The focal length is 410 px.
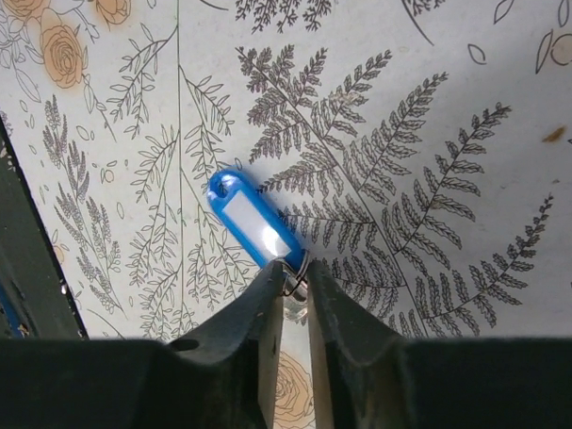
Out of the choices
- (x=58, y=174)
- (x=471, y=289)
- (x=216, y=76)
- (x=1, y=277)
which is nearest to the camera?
(x=471, y=289)

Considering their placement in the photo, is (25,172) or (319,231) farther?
(25,172)

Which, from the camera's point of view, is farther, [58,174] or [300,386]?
[58,174]

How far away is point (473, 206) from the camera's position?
12.2cm

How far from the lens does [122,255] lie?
0.653 feet

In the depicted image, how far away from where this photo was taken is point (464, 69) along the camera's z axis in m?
0.114

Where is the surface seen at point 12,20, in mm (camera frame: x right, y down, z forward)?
(-128, -91, 193)

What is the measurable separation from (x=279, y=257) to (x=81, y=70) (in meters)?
0.122

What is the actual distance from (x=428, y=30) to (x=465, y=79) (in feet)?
0.059

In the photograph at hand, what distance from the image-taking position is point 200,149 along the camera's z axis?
0.534 feet

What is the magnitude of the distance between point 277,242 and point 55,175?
0.427ft

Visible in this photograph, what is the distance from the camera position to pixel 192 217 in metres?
0.173

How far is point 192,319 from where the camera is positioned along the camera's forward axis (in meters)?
0.188

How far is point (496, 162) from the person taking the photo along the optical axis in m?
0.116

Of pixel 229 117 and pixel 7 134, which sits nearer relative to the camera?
pixel 229 117

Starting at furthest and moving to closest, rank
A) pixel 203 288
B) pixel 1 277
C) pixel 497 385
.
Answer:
pixel 1 277
pixel 203 288
pixel 497 385

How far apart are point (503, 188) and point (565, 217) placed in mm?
18

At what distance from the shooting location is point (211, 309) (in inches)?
7.15

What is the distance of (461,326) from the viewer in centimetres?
13.3

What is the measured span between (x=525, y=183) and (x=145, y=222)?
15.1 centimetres

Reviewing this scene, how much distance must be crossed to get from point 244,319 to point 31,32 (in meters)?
0.182

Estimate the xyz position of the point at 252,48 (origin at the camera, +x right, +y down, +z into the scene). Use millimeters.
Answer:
(-12, -58, 142)

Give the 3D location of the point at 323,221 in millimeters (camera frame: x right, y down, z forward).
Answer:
(14, 2, 146)
